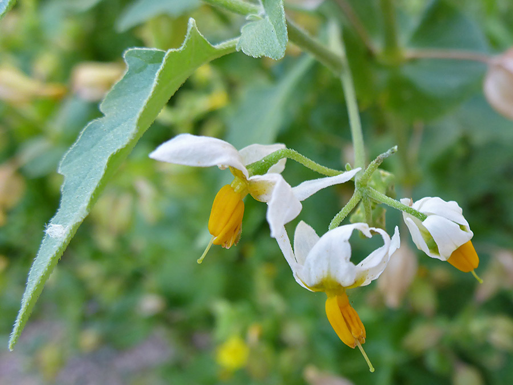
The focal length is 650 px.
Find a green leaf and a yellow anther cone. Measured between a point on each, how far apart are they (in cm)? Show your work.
Green leaf: at (112, 144), depth ≈ 4.8 cm
Yellow anther cone: at (346, 323), depth ≈ 4.9 cm
Difference in the image plane ≈ 2.2 cm
Depth difference = 4.9 - 4.8 = 0.1 cm
Distance = √(difference in the image plane² + depth difference²) = √(2.2² + 0.1²) = 2.2 cm
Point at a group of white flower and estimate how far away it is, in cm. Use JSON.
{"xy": [309, 246], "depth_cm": 4.9}
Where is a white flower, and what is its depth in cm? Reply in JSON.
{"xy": [243, 183], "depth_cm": 5.0}
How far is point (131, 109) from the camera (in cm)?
4.9
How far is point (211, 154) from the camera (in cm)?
4.7
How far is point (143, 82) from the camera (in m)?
0.051
